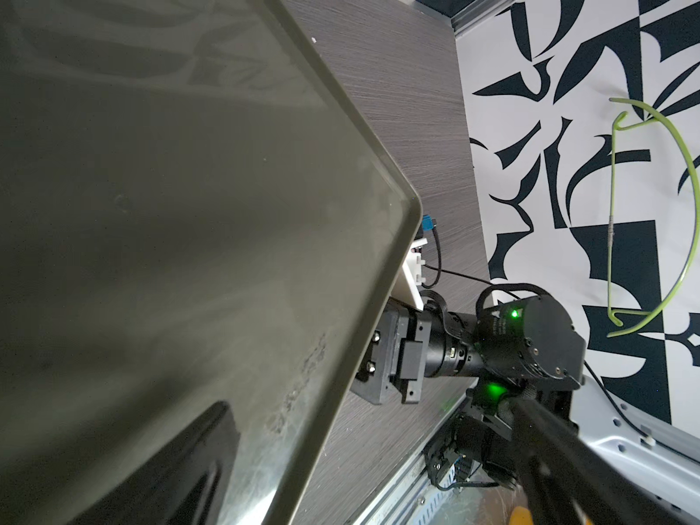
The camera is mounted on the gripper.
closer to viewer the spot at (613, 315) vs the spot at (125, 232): The spot at (125, 232).
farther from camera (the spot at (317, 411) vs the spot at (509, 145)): The spot at (509, 145).
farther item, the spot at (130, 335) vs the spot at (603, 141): The spot at (603, 141).
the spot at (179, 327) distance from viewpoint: 10.6 cm.
